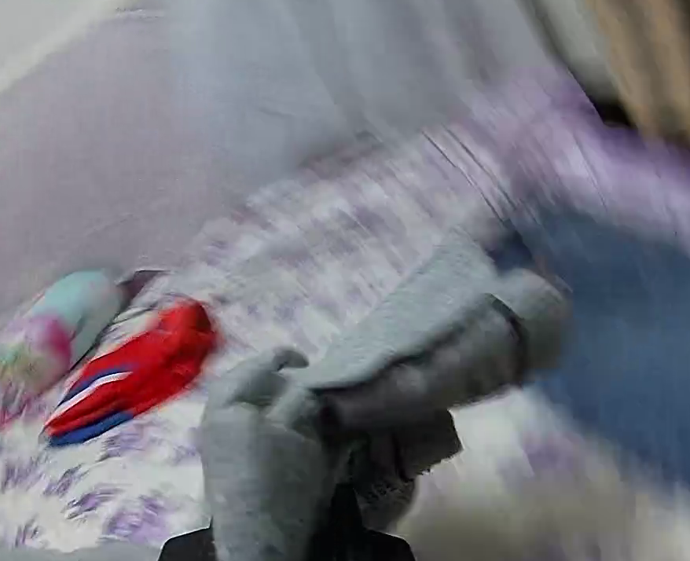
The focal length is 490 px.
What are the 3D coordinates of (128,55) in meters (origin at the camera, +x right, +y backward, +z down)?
(-0.423, -0.865, -0.492)

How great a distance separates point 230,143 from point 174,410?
61.0 centimetres

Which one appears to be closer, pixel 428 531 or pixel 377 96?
pixel 428 531

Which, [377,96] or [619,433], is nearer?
[619,433]

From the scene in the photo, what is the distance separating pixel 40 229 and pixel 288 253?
1.944ft

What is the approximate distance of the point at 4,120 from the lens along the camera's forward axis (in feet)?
2.82

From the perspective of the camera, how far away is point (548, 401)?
28.2cm

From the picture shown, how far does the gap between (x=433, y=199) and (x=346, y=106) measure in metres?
0.26

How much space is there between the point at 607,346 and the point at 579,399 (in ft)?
0.13

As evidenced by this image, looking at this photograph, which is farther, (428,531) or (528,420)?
(528,420)

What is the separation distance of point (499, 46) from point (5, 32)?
108.6cm

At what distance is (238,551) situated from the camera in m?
0.08

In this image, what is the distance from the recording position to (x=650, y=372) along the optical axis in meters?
0.24

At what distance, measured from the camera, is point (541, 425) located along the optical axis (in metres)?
0.27

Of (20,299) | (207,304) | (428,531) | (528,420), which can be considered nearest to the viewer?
(428,531)

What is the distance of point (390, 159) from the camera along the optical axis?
895 millimetres

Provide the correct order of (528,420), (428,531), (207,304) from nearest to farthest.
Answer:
(428,531) → (528,420) → (207,304)

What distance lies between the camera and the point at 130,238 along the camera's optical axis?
0.97m

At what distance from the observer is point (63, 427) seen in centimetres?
48.0

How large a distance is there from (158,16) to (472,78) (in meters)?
0.64

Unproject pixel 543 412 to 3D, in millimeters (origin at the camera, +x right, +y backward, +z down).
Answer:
(126, -277, 77)

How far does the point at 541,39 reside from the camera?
0.90 metres

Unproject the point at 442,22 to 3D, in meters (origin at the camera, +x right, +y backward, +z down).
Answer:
(0.209, -0.877, -0.532)
